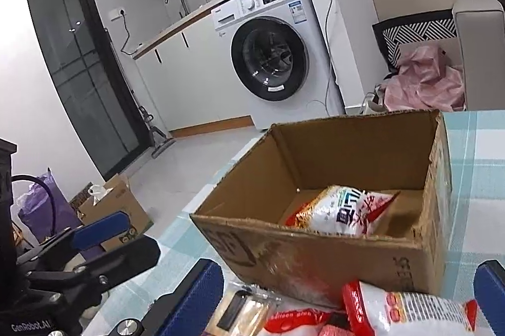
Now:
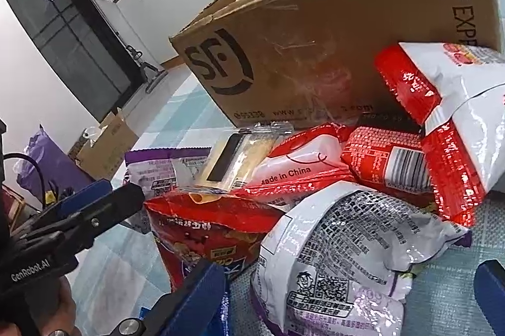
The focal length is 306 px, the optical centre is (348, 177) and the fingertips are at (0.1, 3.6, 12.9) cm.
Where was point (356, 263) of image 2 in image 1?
out of view
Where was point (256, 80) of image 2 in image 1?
[257, 265]
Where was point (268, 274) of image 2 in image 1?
out of view
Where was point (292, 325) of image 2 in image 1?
out of view
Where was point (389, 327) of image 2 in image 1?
out of view
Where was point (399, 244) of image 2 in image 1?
out of view
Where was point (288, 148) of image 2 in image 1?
[279, 327]
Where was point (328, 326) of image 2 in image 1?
out of view
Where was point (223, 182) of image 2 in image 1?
[230, 333]
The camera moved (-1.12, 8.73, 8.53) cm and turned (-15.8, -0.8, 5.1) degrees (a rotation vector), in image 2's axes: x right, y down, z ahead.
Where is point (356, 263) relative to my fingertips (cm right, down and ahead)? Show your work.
Same point in image 1: out of view, so can't triangulate
Depth ≈ 12.8 cm
Right of the camera = (x - centre x) * depth / focal length = (356 - 348) * 12.8 / 306 = 0.3 cm
Down from the camera = (y - centre y) * depth / focal length = (263 - 177) * 12.8 / 306 = 3.6 cm
Offset = (right, down, depth) - fingertips = (0.3, 3.6, 12.8) - (0.1, 3.6, 12.9) = (0.2, 0.0, -0.1) cm
Would closing now pinch that exact spot? yes
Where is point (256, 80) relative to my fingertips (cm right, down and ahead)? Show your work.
Same point in image 1: (257, 265)
Lens distortion: too large to triangulate
Depth ≈ 21.6 cm
Right of the camera ≈ -7.0 cm
Down from the camera ≈ -7.4 cm
Offset = (right, down, depth) - fingertips = (-7.0, -7.4, 21.6) - (0.1, 3.6, 12.9) = (-7.1, -11.0, 8.7) cm
Would closing now pinch that exact spot? no
